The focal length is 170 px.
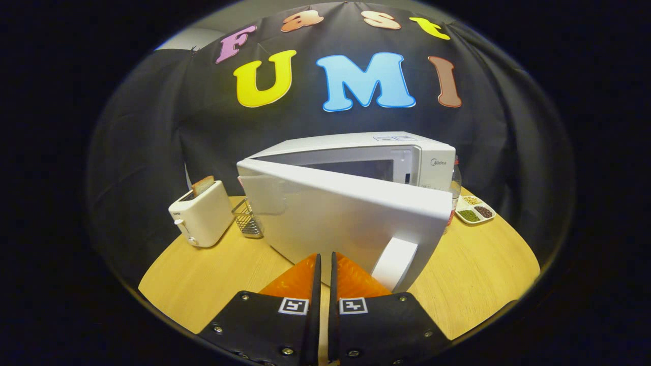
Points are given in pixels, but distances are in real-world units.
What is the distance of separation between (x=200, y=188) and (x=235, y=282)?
320mm

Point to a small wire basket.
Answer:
(248, 219)

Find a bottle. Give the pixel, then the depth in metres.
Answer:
[454,189], 0.295 metres

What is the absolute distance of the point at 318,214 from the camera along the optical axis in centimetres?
16.8

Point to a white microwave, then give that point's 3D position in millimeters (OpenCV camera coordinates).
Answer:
[433, 152], at (175, -72, 238)

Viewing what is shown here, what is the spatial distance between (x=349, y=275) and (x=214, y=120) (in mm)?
888

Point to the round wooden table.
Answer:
[478, 274]

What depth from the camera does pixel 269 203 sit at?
9.50 inches

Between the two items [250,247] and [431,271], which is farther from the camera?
[250,247]

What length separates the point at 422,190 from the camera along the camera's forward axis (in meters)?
0.112

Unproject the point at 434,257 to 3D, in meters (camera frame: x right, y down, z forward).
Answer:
(0.231, 0.173, 0.287)

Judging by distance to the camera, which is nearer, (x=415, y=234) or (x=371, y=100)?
(x=415, y=234)

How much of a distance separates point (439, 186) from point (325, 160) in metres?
0.219

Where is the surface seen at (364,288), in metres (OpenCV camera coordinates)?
(0.022, 0.072, 0.086)

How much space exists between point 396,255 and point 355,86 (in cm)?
64.6

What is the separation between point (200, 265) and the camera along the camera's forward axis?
0.301m

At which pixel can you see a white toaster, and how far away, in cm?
[202,214], 36.1 cm

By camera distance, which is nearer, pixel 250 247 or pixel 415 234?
pixel 415 234

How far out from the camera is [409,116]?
532 mm

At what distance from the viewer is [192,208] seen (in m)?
0.324

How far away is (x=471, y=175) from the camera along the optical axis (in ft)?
1.932

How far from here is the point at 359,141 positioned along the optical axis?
29.7 cm
